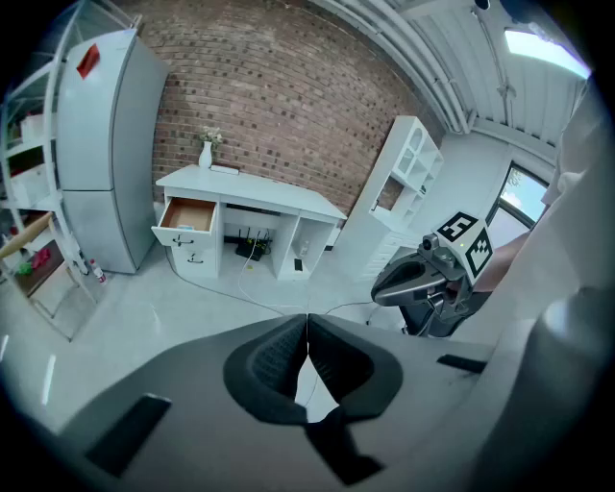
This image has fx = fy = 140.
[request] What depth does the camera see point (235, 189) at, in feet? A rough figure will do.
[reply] 3 ft
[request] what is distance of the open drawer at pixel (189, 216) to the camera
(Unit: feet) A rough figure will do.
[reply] 3 ft
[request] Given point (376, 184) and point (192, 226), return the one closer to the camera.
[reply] point (192, 226)
